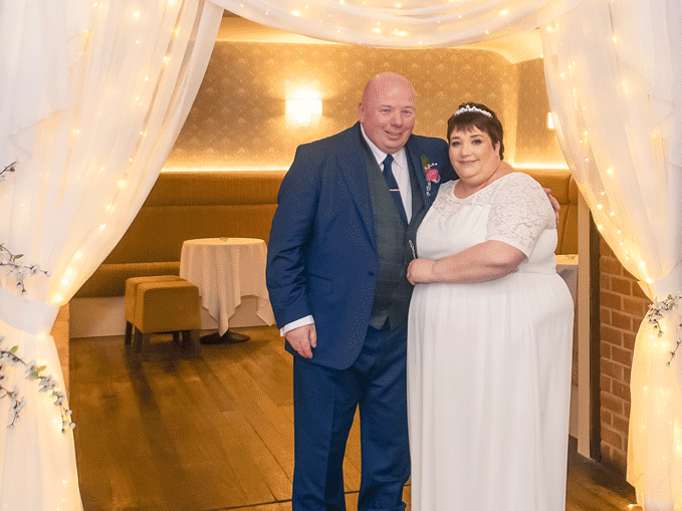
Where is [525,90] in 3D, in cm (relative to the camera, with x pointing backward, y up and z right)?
(-850, 139, 155)

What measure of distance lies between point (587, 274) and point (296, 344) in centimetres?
182

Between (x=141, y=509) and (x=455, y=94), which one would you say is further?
(x=455, y=94)

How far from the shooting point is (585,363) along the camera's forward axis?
468cm

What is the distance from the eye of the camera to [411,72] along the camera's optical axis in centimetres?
877

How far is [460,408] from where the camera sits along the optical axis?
3126mm

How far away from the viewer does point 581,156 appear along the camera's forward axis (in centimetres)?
397

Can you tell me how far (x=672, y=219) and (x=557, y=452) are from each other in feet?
3.79

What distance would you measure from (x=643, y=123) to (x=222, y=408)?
298cm

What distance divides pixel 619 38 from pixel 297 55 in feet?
17.5

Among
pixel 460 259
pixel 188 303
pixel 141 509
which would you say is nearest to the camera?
pixel 460 259

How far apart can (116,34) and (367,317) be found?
1212 mm

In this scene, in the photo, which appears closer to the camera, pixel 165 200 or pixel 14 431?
pixel 14 431

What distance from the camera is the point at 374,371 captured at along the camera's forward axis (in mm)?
3475

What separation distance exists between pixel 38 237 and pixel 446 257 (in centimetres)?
127

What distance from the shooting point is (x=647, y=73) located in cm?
376

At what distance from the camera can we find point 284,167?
8847 millimetres

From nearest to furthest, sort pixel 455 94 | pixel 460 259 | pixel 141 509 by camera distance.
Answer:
pixel 460 259, pixel 141 509, pixel 455 94

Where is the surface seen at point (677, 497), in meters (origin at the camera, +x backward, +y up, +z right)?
(-3.85, -0.92, 1.27)

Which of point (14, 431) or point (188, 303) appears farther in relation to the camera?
point (188, 303)

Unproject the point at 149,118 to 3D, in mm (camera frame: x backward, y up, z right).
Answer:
(-3501, 454, -618)

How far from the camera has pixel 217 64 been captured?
8728 mm

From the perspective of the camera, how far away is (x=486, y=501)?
10.3 ft
